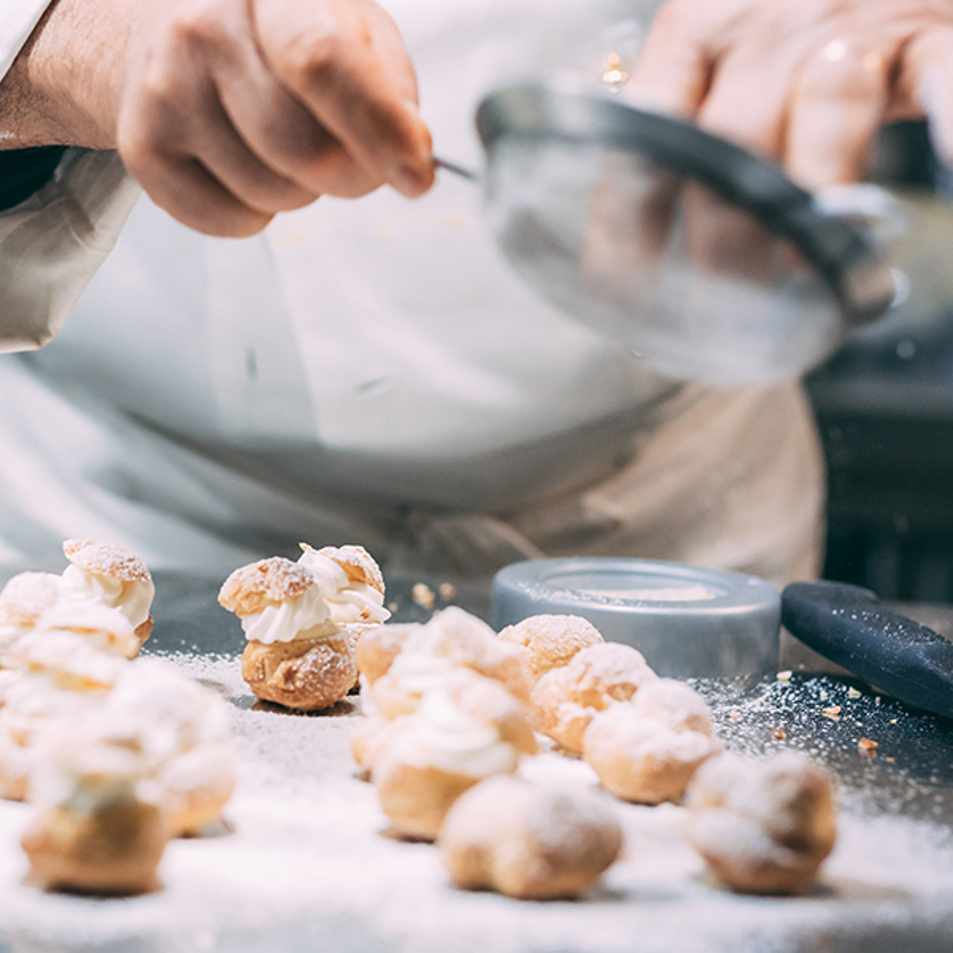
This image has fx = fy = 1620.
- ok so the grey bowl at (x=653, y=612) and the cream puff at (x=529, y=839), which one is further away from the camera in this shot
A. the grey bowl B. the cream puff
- A.
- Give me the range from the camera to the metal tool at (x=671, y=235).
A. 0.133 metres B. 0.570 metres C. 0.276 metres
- B.
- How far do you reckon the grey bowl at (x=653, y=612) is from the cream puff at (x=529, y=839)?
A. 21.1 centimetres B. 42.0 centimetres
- A.
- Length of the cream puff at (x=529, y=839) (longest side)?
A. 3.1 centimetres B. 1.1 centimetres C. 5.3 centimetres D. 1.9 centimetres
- C.
